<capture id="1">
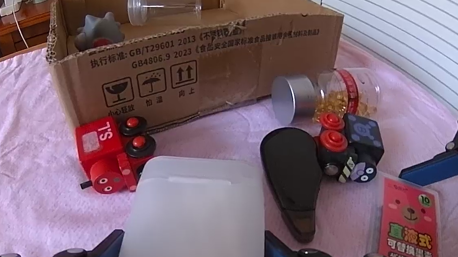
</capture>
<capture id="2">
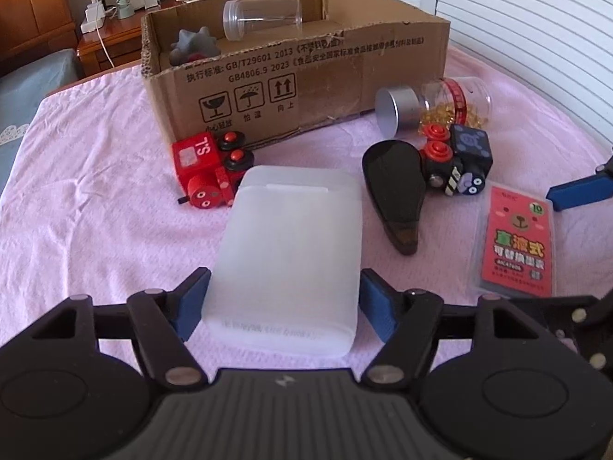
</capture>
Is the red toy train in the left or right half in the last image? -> left
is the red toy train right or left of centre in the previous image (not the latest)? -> left
